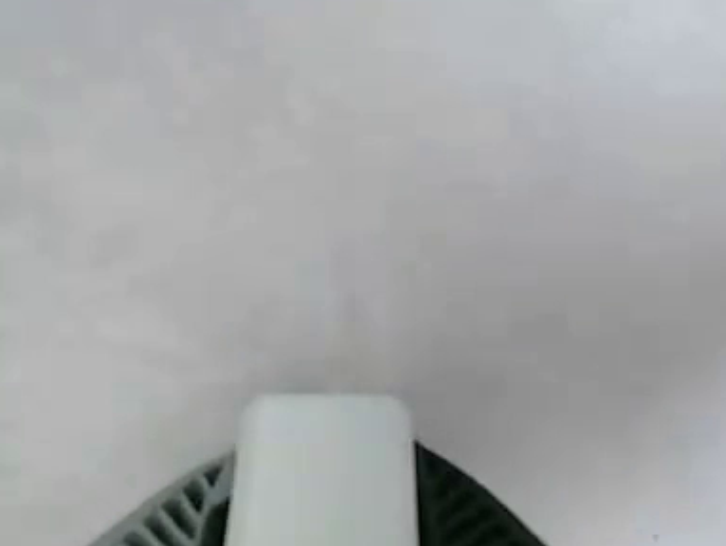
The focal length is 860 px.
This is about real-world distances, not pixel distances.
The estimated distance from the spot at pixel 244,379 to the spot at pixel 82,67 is 45 mm.
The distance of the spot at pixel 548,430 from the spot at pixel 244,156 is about 59 mm.
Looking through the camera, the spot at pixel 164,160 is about 101 mm away.
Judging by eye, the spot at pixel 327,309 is 112 mm from the camera.
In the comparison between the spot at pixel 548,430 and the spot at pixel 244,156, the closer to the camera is the spot at pixel 244,156.
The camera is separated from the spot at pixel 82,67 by 96 mm.
